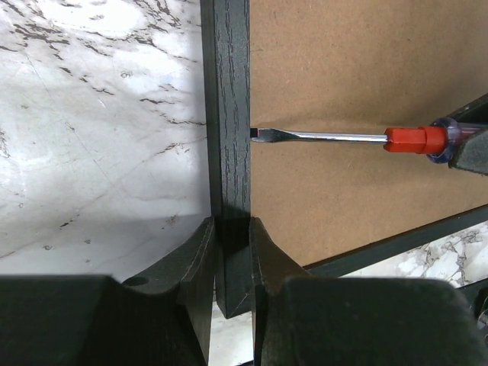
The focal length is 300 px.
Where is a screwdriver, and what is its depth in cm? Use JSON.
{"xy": [438, 140], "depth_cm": 12.7}
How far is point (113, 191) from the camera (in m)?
0.127
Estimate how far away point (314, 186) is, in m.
0.164
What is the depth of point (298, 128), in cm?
14.7
